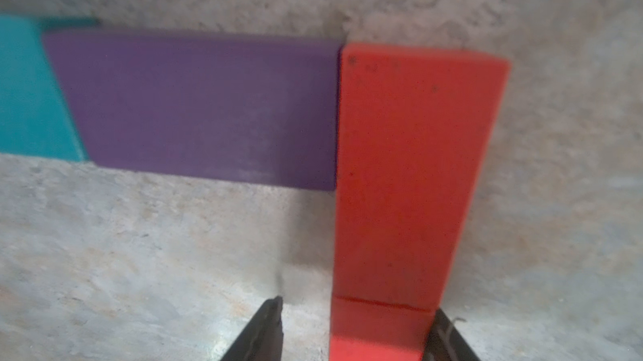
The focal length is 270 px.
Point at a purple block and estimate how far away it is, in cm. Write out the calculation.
Pixel: (220, 106)
Opposite edges: (66, 100), (336, 115)
Apparent size = √((336 - 66)² + (115 - 100)²) = 270 px
Actual size ≈ 6.0 cm
Distance from the camera = focal length × actual size / apparent size = 270 × 6.0 / 270 = 6.0 cm
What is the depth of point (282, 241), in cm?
9.2
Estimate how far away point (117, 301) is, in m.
0.12
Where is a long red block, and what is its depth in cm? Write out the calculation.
Pixel: (376, 335)
Opposite edges: (330, 339), (422, 352)
Apparent size = √((422 - 330)² + (352 - 339)²) = 93 px
Actual size ≈ 2.9 cm
Distance from the camera = focal length × actual size / apparent size = 270 × 2.9 / 93 = 8.4 cm
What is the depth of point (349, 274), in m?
0.07
